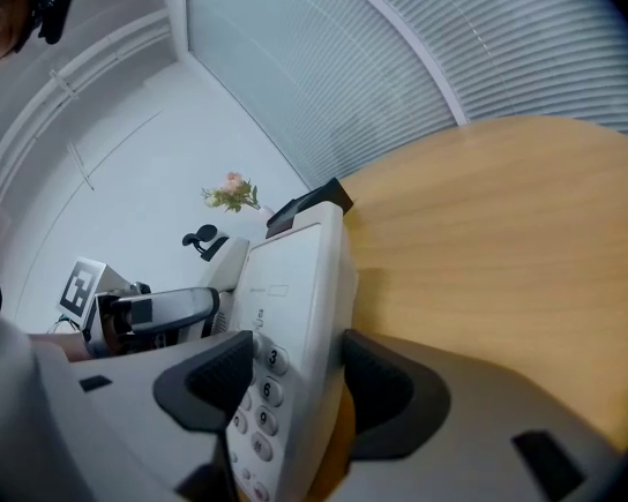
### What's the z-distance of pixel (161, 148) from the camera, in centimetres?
about 100.0 centimetres

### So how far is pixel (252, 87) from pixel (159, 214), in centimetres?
about 118.0 centimetres

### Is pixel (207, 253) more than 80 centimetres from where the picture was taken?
yes

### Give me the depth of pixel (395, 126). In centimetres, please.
about 57.4 centimetres

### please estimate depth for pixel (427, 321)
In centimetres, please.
about 12.1 centimetres

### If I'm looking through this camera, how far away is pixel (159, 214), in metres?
about 1.079 metres

